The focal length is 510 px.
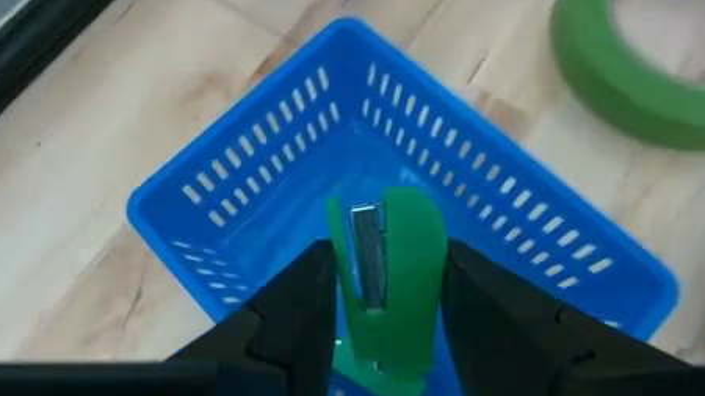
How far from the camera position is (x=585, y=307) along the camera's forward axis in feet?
0.62

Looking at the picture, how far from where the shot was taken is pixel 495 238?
218 mm

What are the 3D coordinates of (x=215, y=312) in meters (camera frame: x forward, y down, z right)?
(0.159, 0.036, -0.043)

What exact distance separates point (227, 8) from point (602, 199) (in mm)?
207

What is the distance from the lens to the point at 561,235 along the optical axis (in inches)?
7.21

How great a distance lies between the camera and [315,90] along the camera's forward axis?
0.674 ft

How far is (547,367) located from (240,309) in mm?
41

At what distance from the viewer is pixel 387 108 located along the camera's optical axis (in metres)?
0.21

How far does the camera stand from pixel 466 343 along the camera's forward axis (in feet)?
0.30

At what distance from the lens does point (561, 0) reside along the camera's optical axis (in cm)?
23.8

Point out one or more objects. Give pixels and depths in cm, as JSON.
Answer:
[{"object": "blue basket", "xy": [467, 207], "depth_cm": 21.7}, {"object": "small green stapler", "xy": [383, 285], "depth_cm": 10.0}]

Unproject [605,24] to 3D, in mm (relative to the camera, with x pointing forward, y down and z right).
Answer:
(228, -79, 115)

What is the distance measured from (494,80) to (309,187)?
105 mm

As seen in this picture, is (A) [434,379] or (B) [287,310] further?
(A) [434,379]

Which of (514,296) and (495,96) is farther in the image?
(495,96)

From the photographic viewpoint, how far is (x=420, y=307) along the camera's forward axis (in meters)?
0.10

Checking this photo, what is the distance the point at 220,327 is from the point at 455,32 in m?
0.23
